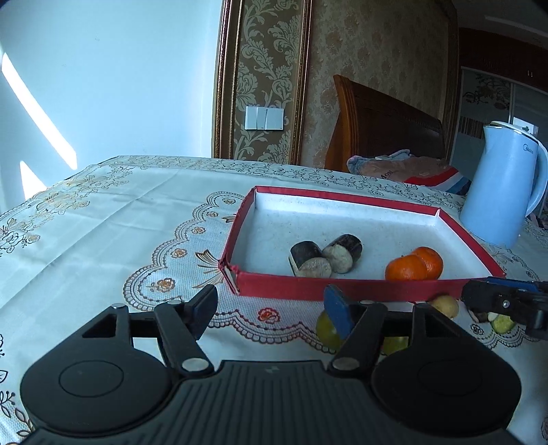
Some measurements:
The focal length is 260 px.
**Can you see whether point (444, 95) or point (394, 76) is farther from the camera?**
Point (444, 95)

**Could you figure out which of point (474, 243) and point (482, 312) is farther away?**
Point (474, 243)

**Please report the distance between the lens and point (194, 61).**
69.9 centimeters

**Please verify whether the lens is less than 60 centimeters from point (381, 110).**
No

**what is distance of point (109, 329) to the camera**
8.0 centimeters

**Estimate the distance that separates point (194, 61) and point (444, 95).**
256.5 centimeters

